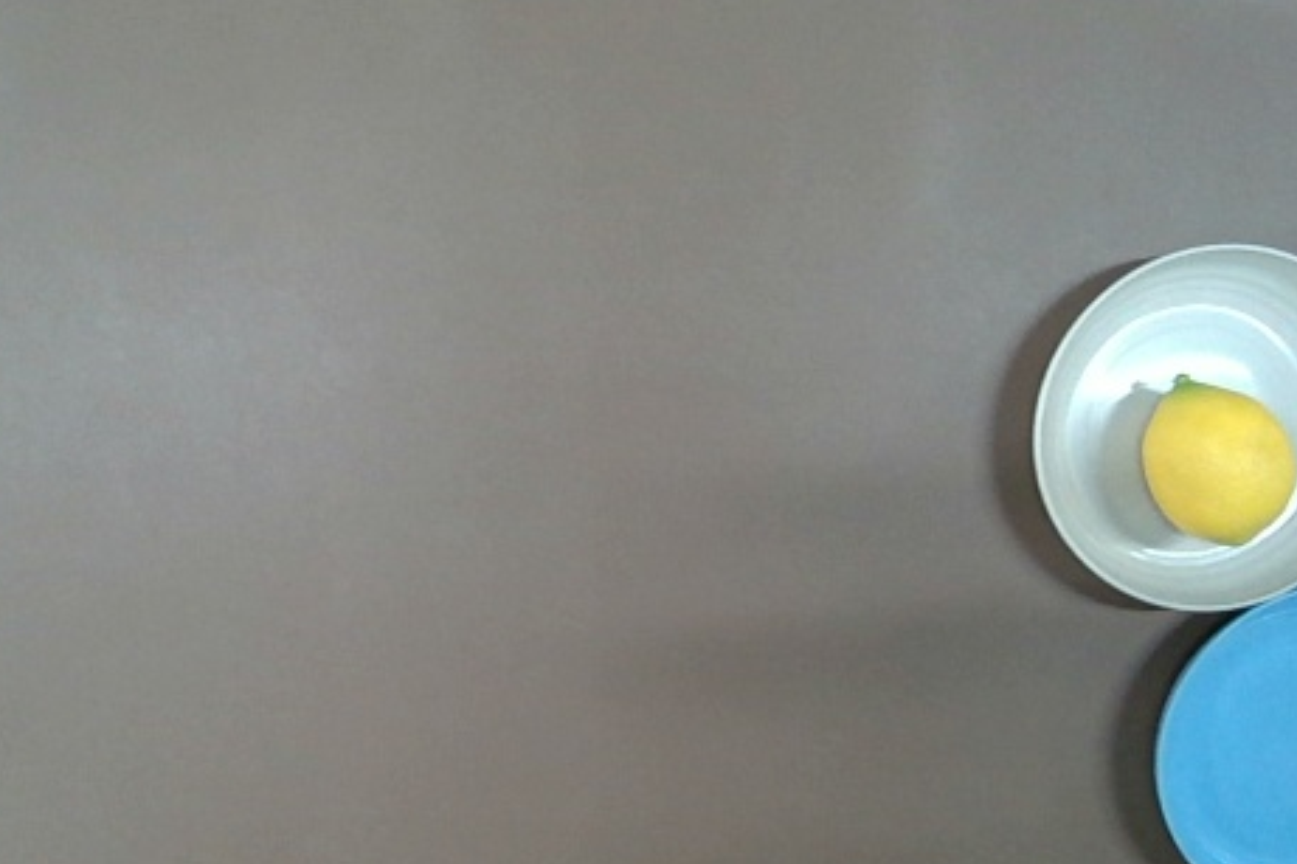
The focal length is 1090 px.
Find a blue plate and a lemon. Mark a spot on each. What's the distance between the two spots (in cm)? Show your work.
Blue plate: at (1275, 755), depth ~ 62.4 cm
Lemon: at (1219, 465), depth ~ 54.6 cm
Difference in the image plane ~ 18.2 cm
Depth difference = 62.4 - 54.6 = 7.8 cm
Total distance = sqrt(difference in the image plane**2 + depth difference**2) = sqrt(18.2**2 + 7.8**2) = 19.8 cm
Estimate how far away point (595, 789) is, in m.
0.635
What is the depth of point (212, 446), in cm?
61.4
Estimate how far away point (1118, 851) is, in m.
0.638
